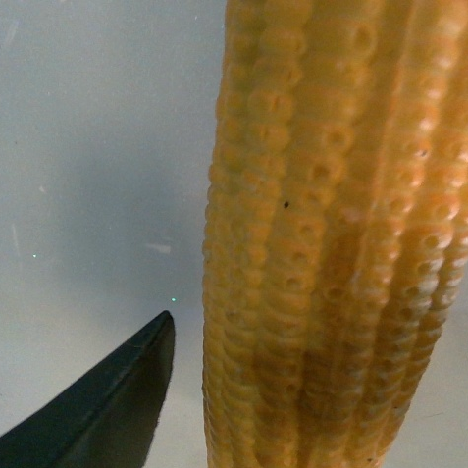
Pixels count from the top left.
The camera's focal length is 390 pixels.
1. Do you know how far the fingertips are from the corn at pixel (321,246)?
The corn at pixel (321,246) is 4.7 centimeters away.
